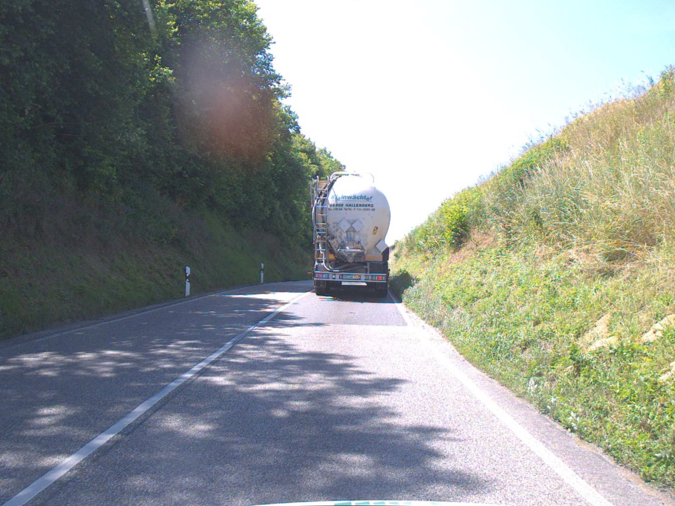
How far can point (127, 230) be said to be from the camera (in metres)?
22.0

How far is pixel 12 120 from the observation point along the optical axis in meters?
16.0

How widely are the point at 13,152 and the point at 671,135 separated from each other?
14.7m

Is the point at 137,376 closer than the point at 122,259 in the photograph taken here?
Yes

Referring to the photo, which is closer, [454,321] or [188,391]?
[188,391]

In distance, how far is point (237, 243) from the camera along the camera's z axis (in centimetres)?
3980

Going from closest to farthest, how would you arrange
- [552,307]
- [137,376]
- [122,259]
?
1. [137,376]
2. [552,307]
3. [122,259]

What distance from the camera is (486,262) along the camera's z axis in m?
14.1

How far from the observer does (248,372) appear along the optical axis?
837 cm

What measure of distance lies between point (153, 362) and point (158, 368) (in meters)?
0.44

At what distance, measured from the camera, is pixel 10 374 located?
8.10m

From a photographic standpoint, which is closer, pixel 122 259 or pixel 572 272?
pixel 572 272

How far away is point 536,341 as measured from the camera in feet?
28.4

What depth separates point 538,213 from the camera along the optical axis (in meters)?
11.7

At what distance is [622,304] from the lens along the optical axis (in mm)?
8049

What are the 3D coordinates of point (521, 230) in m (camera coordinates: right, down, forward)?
(3.59, -0.43, 13.21)

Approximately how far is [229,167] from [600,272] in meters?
30.7

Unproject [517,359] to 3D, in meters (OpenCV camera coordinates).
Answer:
(2.25, 1.27, 8.46)

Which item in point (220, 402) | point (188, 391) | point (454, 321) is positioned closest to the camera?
point (220, 402)

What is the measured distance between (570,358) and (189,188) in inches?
1037

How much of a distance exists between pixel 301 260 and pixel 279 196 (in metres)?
11.5

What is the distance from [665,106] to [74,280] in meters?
13.4

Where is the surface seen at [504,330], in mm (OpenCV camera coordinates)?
(2384, 1056, 9693)
